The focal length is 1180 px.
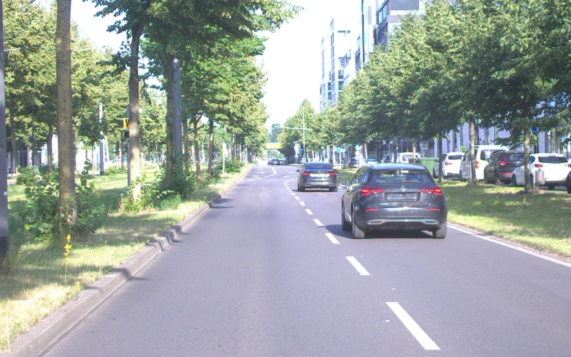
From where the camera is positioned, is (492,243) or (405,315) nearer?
(405,315)

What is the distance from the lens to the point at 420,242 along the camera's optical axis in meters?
21.4

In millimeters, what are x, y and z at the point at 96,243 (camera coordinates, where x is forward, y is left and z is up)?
(18319, 2945, -1011)

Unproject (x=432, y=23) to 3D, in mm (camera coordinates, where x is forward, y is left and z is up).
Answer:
(58215, -7260, 7616)

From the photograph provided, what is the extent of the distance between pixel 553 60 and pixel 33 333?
2221cm

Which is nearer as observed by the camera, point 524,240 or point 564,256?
point 564,256

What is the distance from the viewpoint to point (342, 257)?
18040 mm

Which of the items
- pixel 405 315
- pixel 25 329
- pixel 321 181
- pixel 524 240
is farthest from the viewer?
pixel 321 181

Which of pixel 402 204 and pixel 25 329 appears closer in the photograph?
pixel 25 329

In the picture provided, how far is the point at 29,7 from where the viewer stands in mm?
59521

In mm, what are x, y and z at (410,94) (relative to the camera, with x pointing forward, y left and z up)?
(57343, -6105, 4037)

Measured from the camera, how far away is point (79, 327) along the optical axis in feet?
34.0

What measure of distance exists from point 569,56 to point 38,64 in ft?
141

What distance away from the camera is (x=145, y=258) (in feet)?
52.8

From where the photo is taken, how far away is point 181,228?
22956 mm

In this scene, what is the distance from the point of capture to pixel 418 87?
57007 millimetres

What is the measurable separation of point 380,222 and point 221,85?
28021mm

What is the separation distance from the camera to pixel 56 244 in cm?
1849

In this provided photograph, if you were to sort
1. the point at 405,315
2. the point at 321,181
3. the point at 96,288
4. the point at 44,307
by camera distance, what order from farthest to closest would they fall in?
the point at 321,181 → the point at 96,288 → the point at 405,315 → the point at 44,307

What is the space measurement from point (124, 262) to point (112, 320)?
402 cm

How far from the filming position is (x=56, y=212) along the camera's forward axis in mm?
18932

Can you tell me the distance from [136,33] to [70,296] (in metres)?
18.8

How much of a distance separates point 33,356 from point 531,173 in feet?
135
